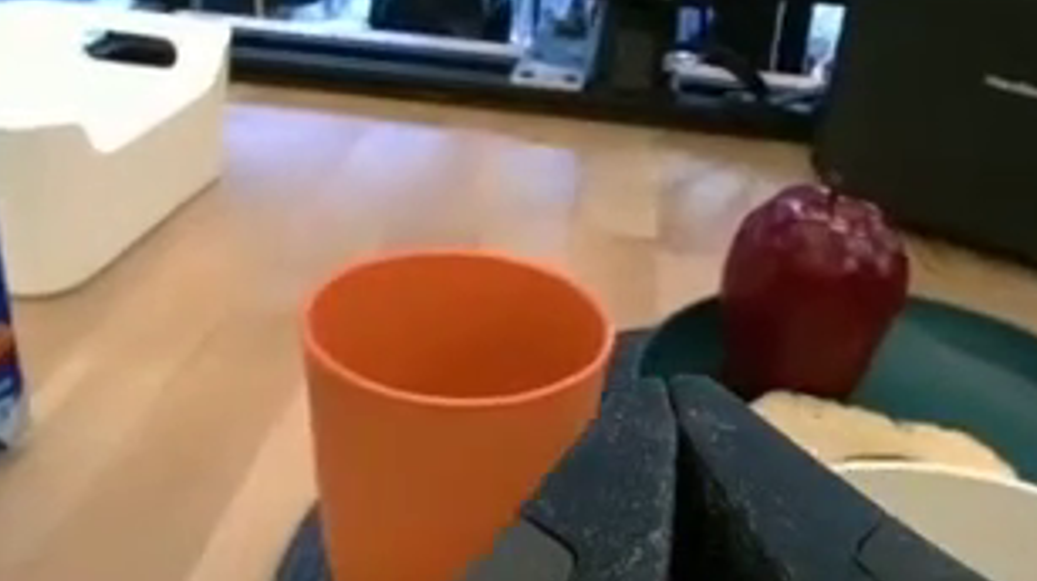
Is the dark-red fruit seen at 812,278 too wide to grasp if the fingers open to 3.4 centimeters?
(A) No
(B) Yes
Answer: B
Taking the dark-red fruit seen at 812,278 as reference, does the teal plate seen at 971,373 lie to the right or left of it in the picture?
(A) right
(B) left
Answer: A
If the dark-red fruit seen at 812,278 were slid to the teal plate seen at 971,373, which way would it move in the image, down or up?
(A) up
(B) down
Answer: B
